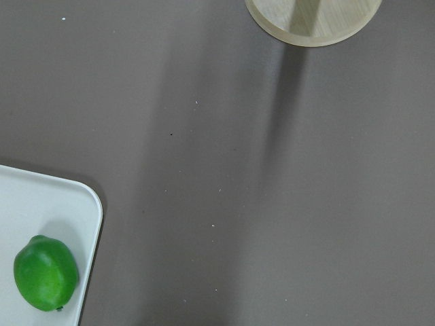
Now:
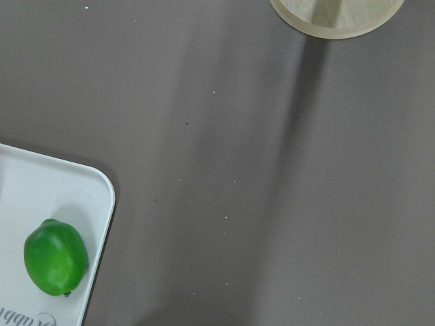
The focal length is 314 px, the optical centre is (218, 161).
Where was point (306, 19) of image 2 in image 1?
[284, 28]
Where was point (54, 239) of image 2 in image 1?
[43, 256]
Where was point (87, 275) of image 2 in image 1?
[78, 289]
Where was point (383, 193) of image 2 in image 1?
[362, 197]
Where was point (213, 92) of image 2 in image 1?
[196, 103]
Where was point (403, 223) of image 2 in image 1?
[382, 224]
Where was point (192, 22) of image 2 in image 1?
[172, 32]
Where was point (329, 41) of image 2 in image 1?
[308, 49]
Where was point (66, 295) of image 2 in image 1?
[58, 309]
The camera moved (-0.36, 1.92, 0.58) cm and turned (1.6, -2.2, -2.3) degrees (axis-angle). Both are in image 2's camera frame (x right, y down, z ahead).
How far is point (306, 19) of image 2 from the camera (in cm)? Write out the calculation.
In image 1: (284, 28)
Lens distortion: small
With the camera's turn undone = (284, 28) rotated by (-1.6, 2.2, 2.3) degrees = (301, 40)
Shift in y = 40 - 19 = 21 px
Pixels from centre = 40 - 161 = -121 px
Depth = (focal length * move down - pixels from centre * move ahead) / shift = (314 * 1.92 - (-121) * 0.58) / 21 = (602.88 - (-70.18)) / 21 = 673.06 / 21 = 32.1 cm
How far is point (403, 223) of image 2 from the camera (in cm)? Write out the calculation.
In image 1: (382, 224)
Lens distortion: small
With the camera's turn undone = (382, 224) rotated by (-1.6, 2.2, 2.3) degrees = (396, 242)
Shift in y = 242 - 223 = 19 px
Pixels from centre = 242 - 161 = 81 px
Depth = (focal length * move down - pixels from centre * move ahead) / shift = (314 * 1.92 - 81 * 0.58) / 19 = (602.88 - 46.98) / 19 = 555.9 / 19 = 29.3 cm
